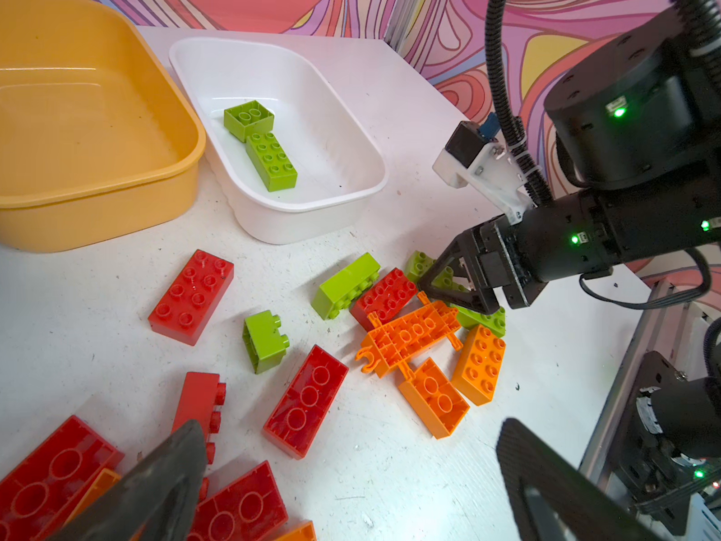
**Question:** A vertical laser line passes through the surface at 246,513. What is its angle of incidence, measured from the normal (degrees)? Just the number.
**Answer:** 3

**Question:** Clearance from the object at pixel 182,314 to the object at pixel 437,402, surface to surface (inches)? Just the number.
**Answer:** 6

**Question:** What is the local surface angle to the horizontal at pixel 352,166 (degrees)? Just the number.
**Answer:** 85

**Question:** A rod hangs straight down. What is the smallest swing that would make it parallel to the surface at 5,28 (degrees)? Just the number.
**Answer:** 8

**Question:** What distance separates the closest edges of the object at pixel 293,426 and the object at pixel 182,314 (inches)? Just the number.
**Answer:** 3

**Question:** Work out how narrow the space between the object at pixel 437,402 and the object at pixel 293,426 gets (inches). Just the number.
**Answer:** 2

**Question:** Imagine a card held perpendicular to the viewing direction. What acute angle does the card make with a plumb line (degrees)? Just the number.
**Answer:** 50

